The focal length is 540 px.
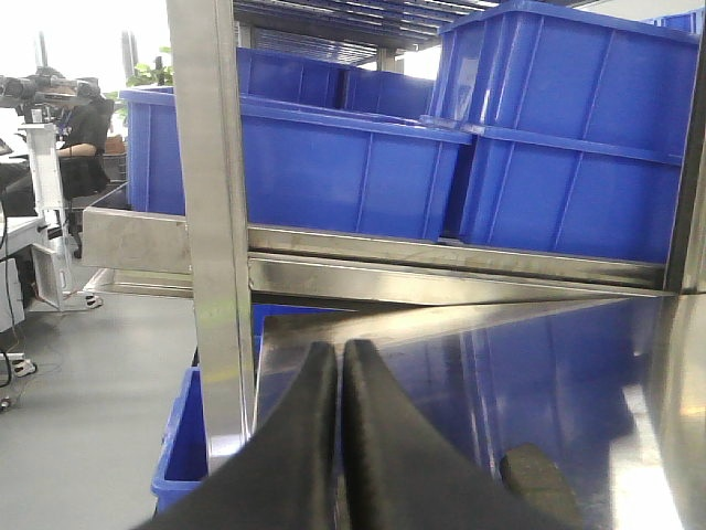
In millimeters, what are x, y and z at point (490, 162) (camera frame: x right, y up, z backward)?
(204, 106, -735)

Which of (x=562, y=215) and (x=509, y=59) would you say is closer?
(x=509, y=59)

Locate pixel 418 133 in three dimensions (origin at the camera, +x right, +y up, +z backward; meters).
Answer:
(0.106, 0.144, -0.723)

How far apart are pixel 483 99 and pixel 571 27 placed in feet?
0.448

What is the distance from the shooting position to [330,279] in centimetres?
66.0

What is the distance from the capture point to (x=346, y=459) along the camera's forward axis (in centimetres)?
9.2

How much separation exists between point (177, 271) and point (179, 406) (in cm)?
44.5

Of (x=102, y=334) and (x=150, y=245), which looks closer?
(x=150, y=245)

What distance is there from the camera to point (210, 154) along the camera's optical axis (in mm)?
591

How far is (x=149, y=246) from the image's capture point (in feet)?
2.170

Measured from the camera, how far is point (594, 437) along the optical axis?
418mm

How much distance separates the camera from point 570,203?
0.760m

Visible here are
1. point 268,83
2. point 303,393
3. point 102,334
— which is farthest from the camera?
point 102,334

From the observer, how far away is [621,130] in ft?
2.420

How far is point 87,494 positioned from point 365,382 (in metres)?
1.738

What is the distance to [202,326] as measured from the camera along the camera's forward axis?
63.2 centimetres

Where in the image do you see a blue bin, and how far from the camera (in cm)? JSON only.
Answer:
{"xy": [188, 442], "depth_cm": 94.1}

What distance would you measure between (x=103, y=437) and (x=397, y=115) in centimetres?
139.2
